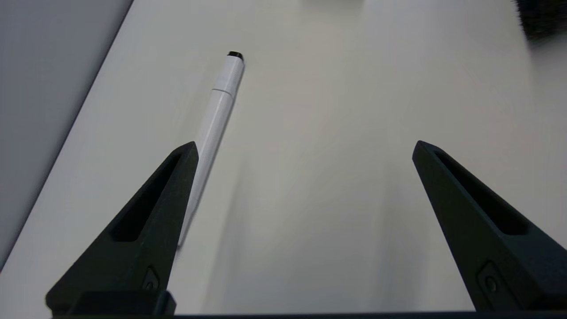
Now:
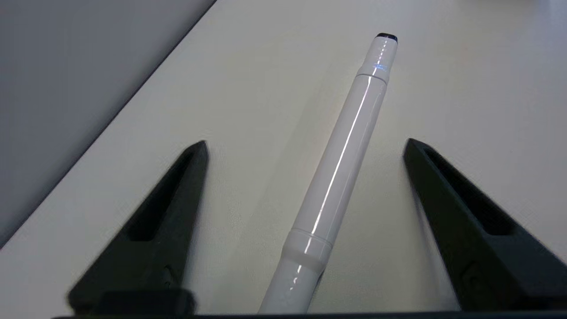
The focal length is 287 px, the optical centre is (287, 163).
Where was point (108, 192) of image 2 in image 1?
[80, 183]
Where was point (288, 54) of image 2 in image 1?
[180, 69]
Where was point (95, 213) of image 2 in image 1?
[76, 196]
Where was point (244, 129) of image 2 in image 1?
[155, 131]
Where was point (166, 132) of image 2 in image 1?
[107, 140]
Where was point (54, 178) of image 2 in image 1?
[46, 180]
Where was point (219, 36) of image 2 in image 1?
[131, 58]
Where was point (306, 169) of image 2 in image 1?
hidden
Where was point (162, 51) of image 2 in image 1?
[92, 78]
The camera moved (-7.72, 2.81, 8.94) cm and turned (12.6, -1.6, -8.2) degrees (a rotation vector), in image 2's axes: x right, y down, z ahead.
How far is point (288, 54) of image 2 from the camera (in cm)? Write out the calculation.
Match in image 1: (180, 69)
Lens distortion: small
With the camera's turn undone = (180, 69) rotated by (-12.6, 1.6, 8.2) degrees = (203, 123)
Disparity in x = 203 - 288 = -85 px
Pixels from centre = 203 - 287 = -84 px
Depth = (focal length * move right - pixels from centre * move ahead) / disparity = (287 * (-7.72) - (-84) * 8.94) / (-85) = (-2215.64 - (-750.96)) / (-85) = -1464.68 / (-85) = 17.2 cm
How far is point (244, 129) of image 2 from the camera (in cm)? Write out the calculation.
Match in image 1: (155, 131)
Lens distortion: small
With the camera's turn undone = (155, 131) rotated by (-12.6, 1.6, 8.2) degrees = (167, 177)
Disparity in x = 167 - 244 = -77 px
Pixels from centre = 167 - 287 = -120 px
Depth = (focal length * move right - pixels from centre * move ahead) / disparity = (287 * (-7.72) - (-120) * 8.94) / (-77) = (-2215.64 - (-1072.8)) / (-77) = -1142.84 / (-77) = 14.8 cm
